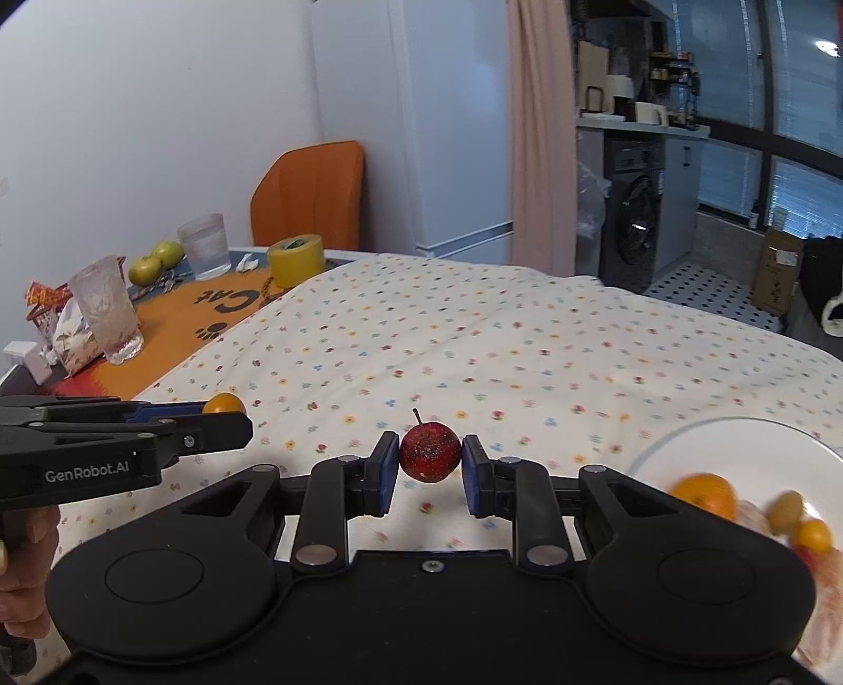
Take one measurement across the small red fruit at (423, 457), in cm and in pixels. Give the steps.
True size ≈ 2.2 cm
Endpoints: (412, 477), (443, 424)
Apparent size = √((443 - 412)² + (477 - 424)²) = 61 px
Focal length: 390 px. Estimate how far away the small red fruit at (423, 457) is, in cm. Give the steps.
Distance from the camera = focal length × true size / apparent size = 390 × 2.2 / 61 = 14.1 cm
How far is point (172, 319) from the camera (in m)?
0.47
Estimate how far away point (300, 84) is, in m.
1.05
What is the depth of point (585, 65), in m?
1.15
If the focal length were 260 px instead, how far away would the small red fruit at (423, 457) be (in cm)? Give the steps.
Distance from the camera = focal length × true size / apparent size = 260 × 2.2 / 61 = 9.4 cm
